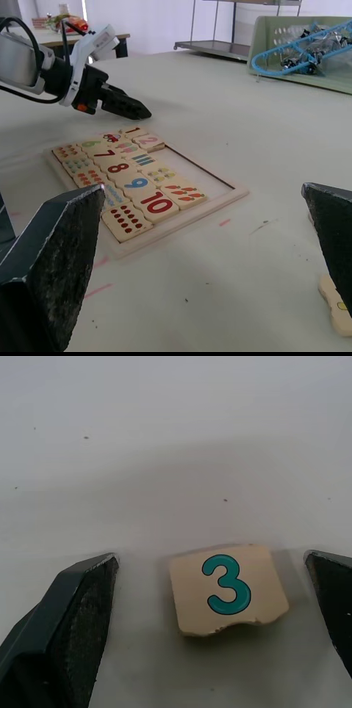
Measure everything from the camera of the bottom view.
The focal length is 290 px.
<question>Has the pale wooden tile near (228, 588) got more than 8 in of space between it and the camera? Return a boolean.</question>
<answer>false</answer>
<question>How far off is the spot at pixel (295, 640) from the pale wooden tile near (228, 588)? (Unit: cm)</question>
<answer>about 2.6 cm</answer>
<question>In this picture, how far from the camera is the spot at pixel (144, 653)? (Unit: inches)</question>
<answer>about 3.5 in</answer>
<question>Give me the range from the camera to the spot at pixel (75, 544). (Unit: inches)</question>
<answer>about 4.4 in</answer>
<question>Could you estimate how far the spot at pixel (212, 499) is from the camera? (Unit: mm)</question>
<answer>about 121 mm</answer>
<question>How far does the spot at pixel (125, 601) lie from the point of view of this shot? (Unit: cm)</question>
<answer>about 9.9 cm</answer>
